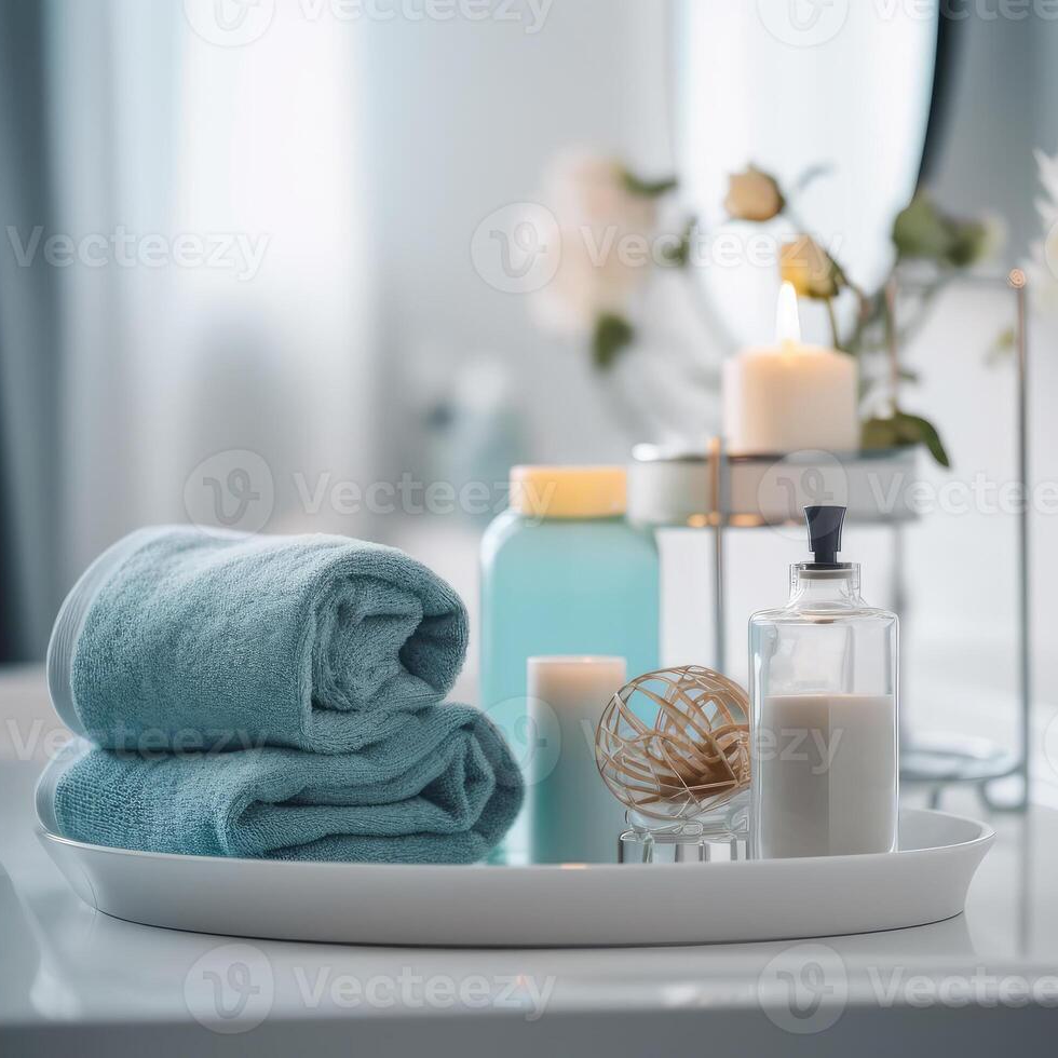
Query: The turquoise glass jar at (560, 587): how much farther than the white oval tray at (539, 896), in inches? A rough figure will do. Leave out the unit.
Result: 13
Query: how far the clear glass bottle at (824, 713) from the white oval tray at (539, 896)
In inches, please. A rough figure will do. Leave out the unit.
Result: 6
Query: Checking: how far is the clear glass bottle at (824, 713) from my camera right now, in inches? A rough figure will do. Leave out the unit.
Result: 39
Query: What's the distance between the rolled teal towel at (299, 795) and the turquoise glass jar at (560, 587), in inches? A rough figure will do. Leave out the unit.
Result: 11
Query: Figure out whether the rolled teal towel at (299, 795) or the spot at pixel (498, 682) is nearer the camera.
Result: rolled teal towel at (299, 795)
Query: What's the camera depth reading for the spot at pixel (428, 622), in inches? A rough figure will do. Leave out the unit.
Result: 41
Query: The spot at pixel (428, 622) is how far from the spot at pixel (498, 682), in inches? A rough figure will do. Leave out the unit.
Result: 8
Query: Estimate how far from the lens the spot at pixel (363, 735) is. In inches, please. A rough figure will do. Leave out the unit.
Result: 39
